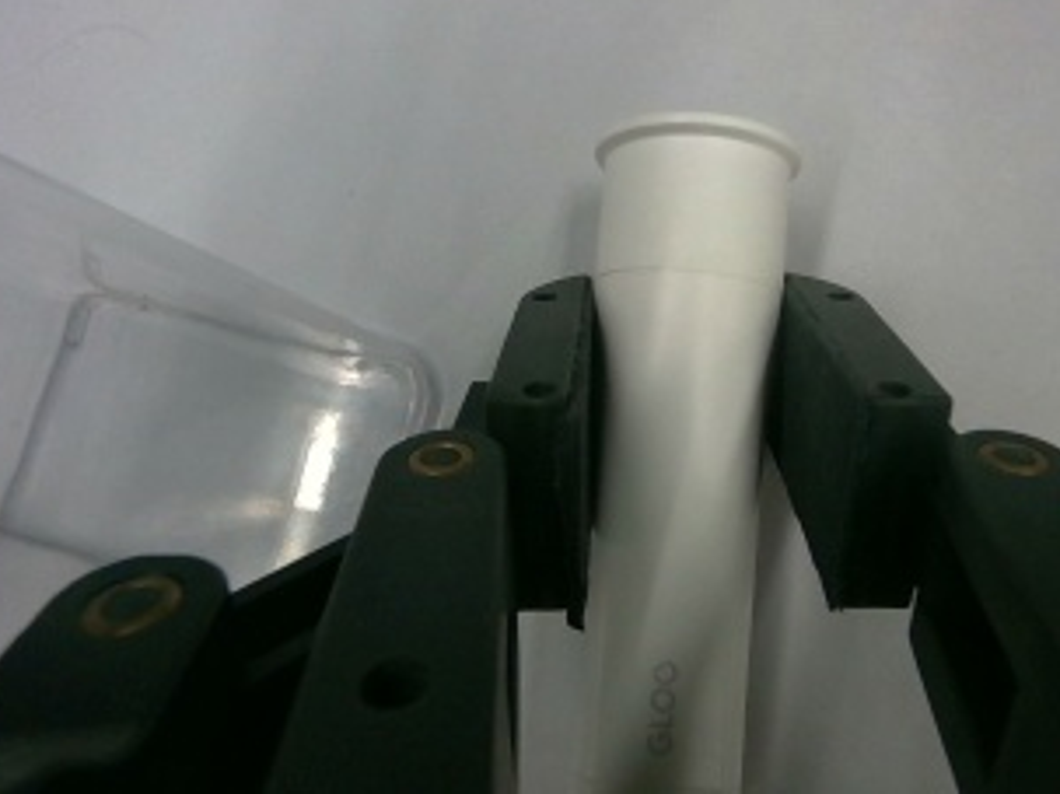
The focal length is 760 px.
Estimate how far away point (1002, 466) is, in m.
0.070
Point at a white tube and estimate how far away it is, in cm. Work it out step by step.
Pixel: (697, 169)
Endpoints: (605, 453), (759, 457)
Apparent size = √((759 - 605)² + (457 - 453)²) = 154 px
Physical size ≈ 1.7 cm
Depth = focal length × physical size / apparent size = 760 × 1.7 / 154 = 8.4 cm
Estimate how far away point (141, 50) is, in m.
0.122
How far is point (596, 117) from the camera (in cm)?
11.6
